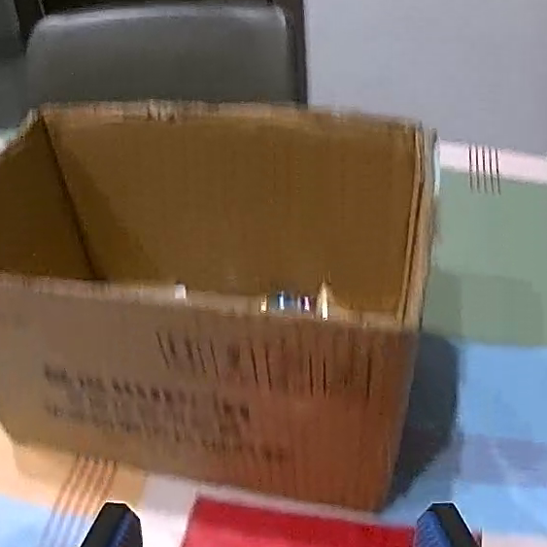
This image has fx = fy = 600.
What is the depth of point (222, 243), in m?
0.375
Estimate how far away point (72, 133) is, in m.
0.332
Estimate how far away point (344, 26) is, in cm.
117.5
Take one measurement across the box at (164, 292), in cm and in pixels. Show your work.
True size ≈ 19.9 cm
Opposite edges: (134, 464), (197, 106)
Size in the image = √((197 - 134)² + (464 - 106)²) = 364 px
